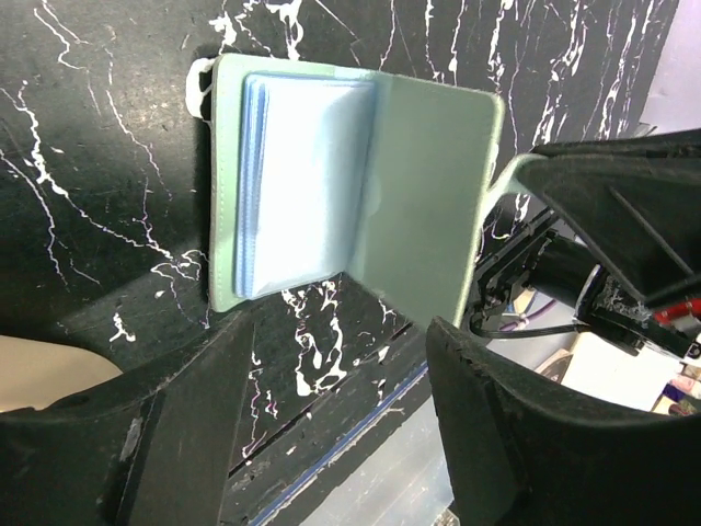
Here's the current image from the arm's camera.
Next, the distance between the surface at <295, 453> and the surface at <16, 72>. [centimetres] The distance is about 26.7 cm.
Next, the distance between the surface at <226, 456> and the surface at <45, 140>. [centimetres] The distance is about 10.6 cm.
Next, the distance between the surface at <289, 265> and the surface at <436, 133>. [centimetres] The distance is about 8.7 cm.
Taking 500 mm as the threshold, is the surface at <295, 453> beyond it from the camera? No.
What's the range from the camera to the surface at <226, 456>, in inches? Roughly 4.5 in from the viewpoint.
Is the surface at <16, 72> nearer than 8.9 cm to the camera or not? No.
